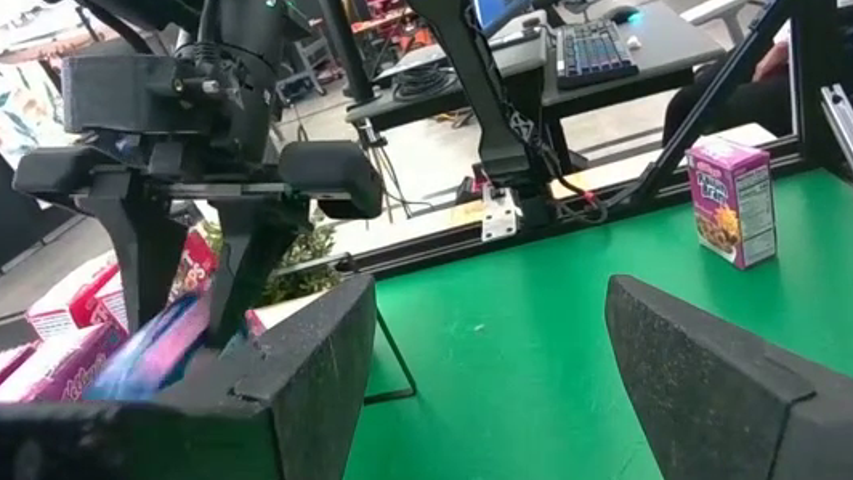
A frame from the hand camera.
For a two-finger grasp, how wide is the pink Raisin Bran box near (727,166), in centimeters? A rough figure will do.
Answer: 7 centimeters
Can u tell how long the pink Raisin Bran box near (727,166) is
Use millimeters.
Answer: 133 millimeters
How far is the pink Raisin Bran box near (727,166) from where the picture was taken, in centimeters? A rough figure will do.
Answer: 49 centimeters
